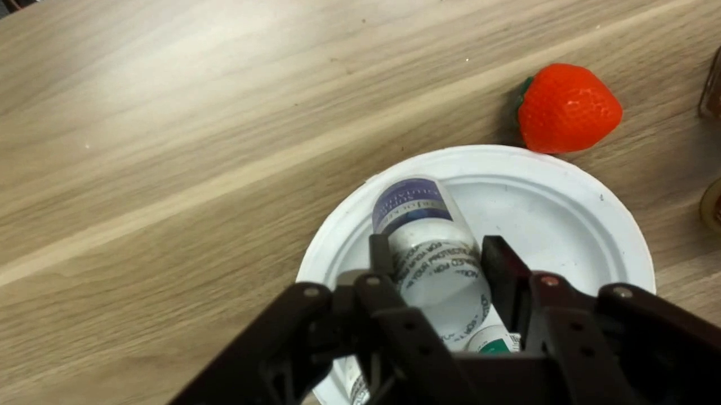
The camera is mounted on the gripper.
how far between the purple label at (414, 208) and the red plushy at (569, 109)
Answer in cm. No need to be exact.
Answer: about 9 cm
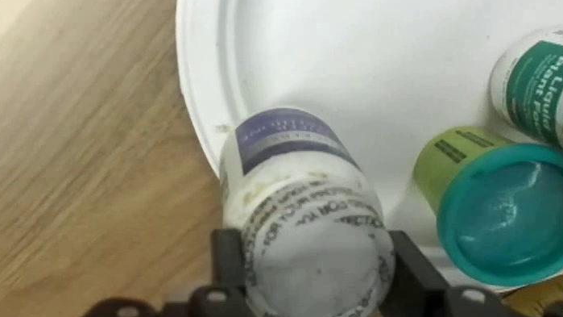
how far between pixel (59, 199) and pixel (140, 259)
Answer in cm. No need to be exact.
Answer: about 5 cm
